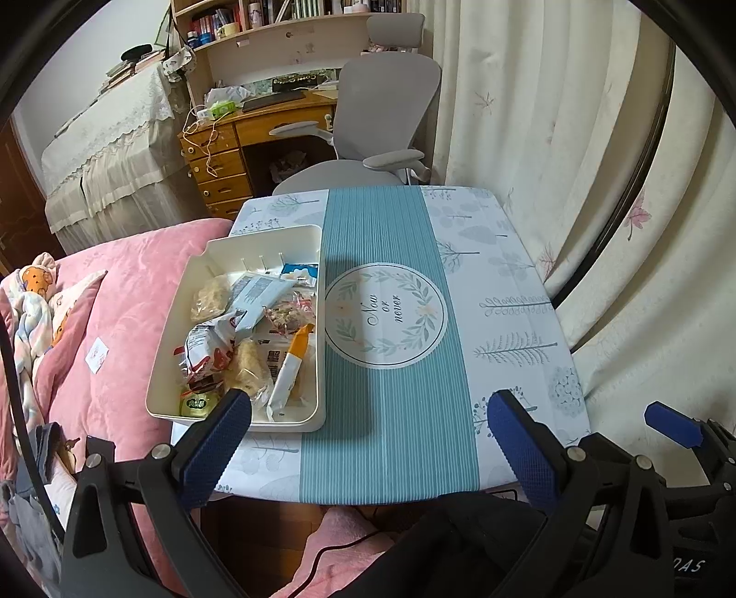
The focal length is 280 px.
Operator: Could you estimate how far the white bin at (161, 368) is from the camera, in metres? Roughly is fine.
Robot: 0.32 m
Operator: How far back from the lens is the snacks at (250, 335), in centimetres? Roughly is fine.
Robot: 38 cm
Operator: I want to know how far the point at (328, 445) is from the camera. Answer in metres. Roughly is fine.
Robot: 0.34 m
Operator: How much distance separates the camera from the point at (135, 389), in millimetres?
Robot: 495 mm
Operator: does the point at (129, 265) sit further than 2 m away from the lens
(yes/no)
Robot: no
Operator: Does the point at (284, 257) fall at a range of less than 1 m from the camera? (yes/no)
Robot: yes
